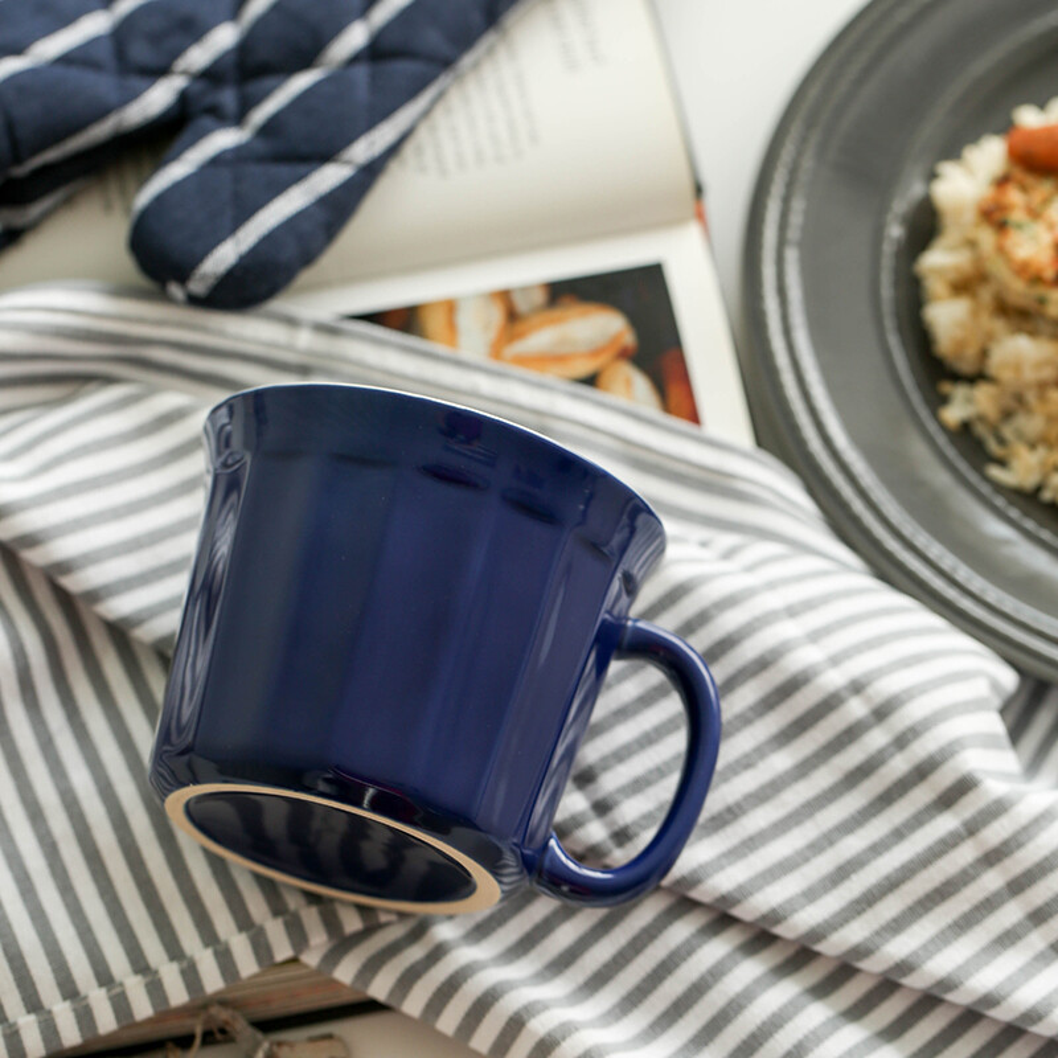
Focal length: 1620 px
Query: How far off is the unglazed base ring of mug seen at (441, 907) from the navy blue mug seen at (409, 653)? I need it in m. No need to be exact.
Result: approximately 0.09 meters
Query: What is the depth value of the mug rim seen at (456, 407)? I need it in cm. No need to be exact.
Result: approximately 37 centimeters
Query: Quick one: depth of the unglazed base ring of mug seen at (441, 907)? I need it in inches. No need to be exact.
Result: approximately 17 inches
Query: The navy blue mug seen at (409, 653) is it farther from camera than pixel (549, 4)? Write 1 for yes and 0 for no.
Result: 0
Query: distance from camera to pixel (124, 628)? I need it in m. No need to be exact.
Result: approximately 0.45 meters
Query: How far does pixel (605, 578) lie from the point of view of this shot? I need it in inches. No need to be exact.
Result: approximately 15 inches
